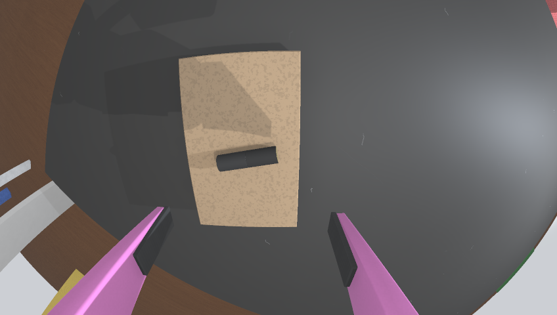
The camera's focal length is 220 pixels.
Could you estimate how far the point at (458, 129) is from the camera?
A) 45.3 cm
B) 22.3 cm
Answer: B) 22.3 cm
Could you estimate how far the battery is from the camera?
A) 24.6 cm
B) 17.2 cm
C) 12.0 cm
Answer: B) 17.2 cm
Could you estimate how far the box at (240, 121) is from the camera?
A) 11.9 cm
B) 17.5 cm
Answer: B) 17.5 cm
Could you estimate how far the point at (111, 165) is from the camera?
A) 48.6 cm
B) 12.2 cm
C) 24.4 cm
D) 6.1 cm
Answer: C) 24.4 cm
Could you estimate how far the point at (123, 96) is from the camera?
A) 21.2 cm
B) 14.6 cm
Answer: A) 21.2 cm
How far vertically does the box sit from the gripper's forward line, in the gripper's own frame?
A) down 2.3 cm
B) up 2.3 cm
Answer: B) up 2.3 cm
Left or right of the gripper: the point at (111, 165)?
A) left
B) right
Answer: A) left
